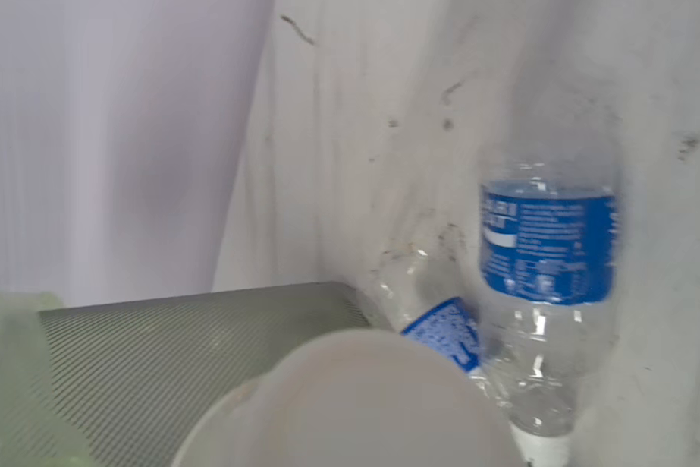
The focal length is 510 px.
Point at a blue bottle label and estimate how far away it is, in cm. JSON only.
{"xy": [546, 258], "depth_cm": 23.6}
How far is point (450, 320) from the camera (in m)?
0.313
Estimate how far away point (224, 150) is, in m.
0.641
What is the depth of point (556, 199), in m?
0.233
